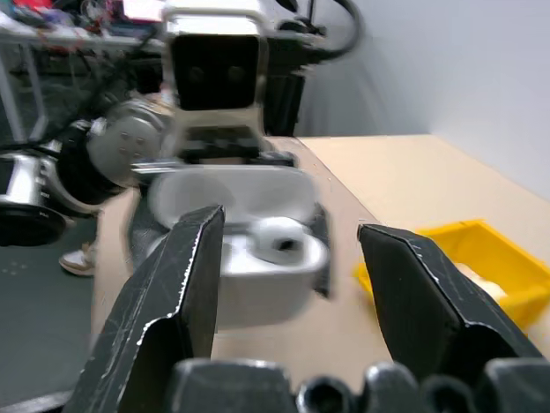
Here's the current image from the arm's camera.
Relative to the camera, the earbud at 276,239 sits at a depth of 0.11 metres.
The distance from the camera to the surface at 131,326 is 0.06 metres.
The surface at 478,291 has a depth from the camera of 0.06 metres.
